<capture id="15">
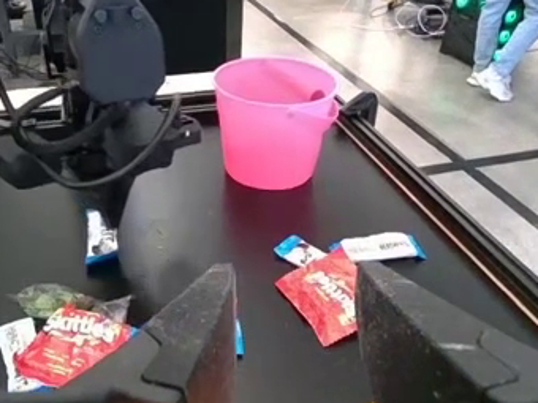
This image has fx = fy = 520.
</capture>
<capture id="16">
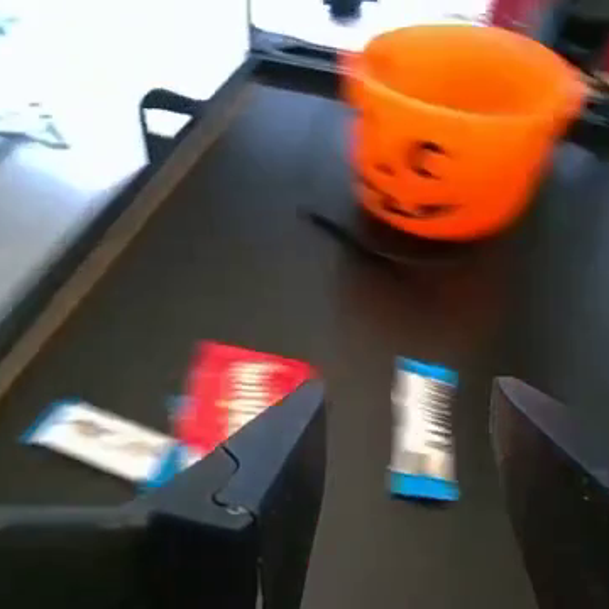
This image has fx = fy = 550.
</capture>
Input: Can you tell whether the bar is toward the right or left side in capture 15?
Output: Left.
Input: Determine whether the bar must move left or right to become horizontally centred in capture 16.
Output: Left.
